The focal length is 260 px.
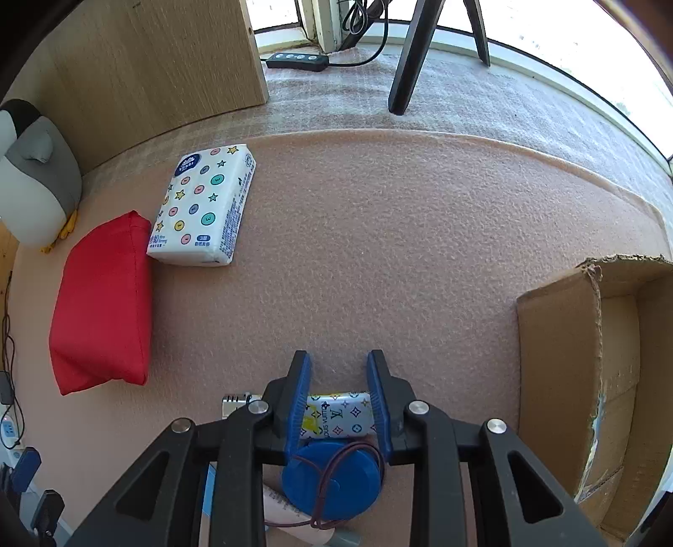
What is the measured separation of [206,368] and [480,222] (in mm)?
182

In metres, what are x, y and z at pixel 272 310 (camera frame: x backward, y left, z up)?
(-0.135, 0.035, -0.009)

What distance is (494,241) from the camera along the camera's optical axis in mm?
135

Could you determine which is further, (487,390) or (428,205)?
(428,205)

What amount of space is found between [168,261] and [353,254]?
4.36 inches

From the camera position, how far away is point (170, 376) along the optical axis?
0.132 meters

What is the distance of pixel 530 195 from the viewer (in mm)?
140

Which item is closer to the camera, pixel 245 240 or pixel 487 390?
pixel 487 390

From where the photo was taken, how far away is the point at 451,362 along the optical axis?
12.3cm

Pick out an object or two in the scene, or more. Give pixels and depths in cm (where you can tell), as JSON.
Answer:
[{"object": "red pouch", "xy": [101, 307]}, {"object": "patterned lighter", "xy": [332, 415], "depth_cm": 10.9}, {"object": "blue round case", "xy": [332, 484], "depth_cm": 9.9}, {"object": "cardboard box", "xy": [589, 379]}]

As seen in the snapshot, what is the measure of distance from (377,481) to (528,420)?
0.086 m

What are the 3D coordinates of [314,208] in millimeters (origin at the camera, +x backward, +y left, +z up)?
(-146, 14, 49)

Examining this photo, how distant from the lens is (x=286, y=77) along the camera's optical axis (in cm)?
18.2

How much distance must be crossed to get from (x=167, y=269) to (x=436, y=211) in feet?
0.570

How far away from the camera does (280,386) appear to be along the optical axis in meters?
0.090

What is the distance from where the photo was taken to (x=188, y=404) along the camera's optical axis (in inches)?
5.02

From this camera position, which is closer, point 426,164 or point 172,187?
point 172,187

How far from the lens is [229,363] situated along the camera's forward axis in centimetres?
13.1
